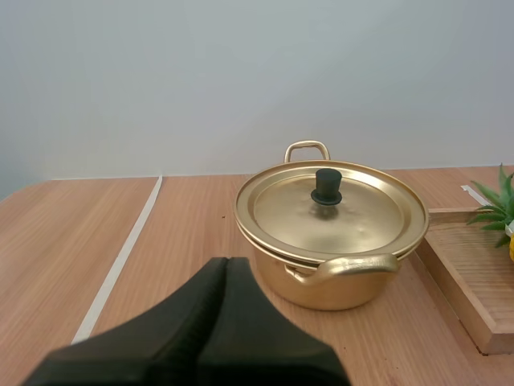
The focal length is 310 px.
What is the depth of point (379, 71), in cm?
42.4
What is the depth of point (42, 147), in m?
0.477
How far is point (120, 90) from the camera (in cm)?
43.1
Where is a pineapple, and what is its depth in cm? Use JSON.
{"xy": [499, 213], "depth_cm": 31.9}
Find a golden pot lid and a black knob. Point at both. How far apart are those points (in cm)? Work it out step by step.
Golden pot lid: at (291, 209), depth ≈ 28.1 cm
Black knob: at (325, 195), depth ≈ 27.7 cm
Offset across the image ≈ 3.2 cm
Depth offset = 28.1 − 27.7 = 0.4 cm
Straight-line distance = √(offset across the image² + depth offset²) = √(3.2² + 0.4²) = 3.2 cm
